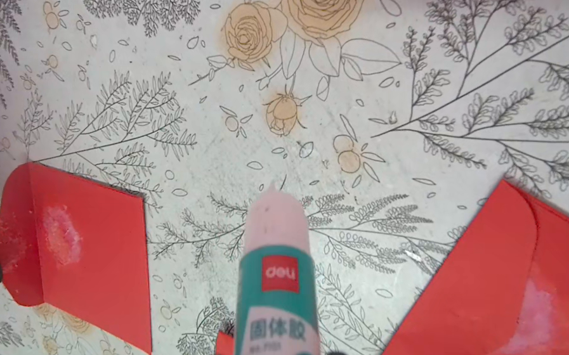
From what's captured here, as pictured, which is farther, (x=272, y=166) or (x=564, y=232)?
(x=272, y=166)

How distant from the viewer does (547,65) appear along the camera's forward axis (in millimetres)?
154

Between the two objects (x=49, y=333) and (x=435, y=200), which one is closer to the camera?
(x=435, y=200)

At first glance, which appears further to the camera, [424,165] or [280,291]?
[424,165]

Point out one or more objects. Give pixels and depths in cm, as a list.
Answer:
- glue stick (273, 293): 9.8 cm

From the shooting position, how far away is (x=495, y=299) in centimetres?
18.7

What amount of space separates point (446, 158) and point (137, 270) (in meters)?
0.209

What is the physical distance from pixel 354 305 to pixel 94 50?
203 millimetres

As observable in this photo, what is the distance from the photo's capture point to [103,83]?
25.6cm

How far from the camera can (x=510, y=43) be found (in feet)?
0.516

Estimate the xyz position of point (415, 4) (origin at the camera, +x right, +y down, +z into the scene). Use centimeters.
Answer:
(5.2, -6.5, 16.7)

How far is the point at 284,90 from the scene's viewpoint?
0.203 meters

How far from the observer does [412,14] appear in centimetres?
16.9

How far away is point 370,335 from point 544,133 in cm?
12.0

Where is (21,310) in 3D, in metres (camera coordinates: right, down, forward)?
(-0.229, 0.107, 0.376)

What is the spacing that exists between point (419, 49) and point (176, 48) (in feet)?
0.416

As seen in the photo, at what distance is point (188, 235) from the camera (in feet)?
0.854

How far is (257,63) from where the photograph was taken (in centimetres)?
20.6
